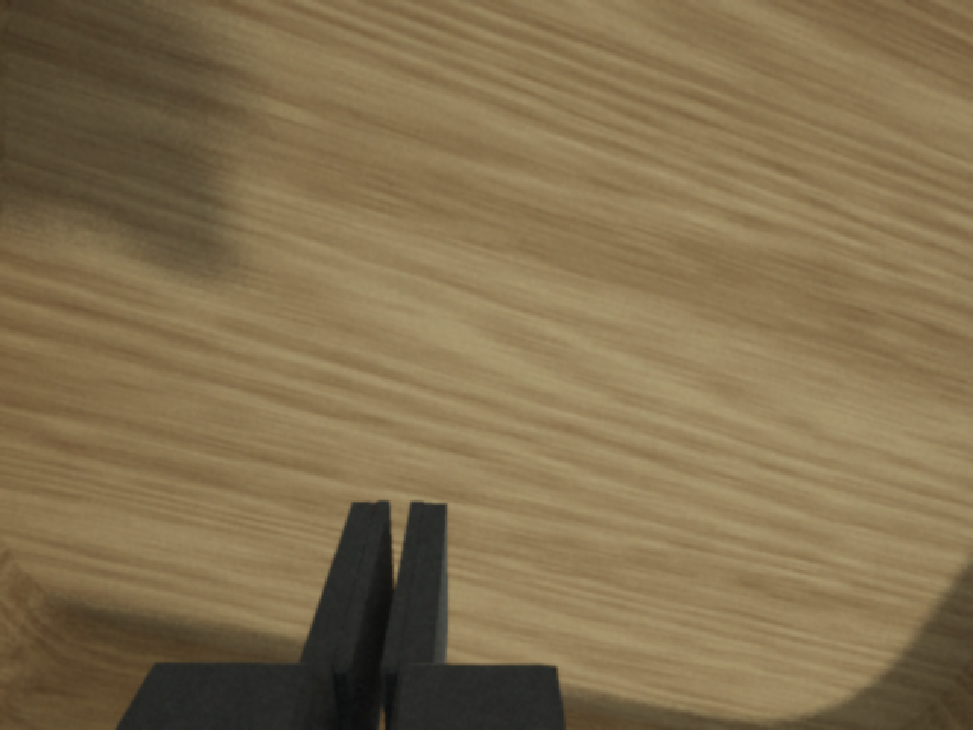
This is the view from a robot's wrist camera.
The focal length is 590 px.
**Question:** Check whether the bin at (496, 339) lies right of the TCP. (yes/no)
**Answer:** Yes

**Question:** Check whether the surface at (760, 452) lies right of the TCP. (yes/no)
**Answer:** Yes

**Question:** Check whether the surface at (931, 136) lies right of the TCP. (yes/no)
**Answer:** Yes

**Question:** Check whether the surface at (706, 247) lies right of the TCP. (yes/no)
**Answer:** Yes

**Question:** If we only count the gripper's forward direction, how far is the surface at (706, 247) from the fingertips (cm)?
**Answer:** The surface at (706, 247) is 7.6 centimeters ahead.

**Question:** Where does the bin lie vertically with respect to the gripper's line of approach, according to the wrist camera (cm)?
**Answer:** Target offset 0.7 centimeters up.

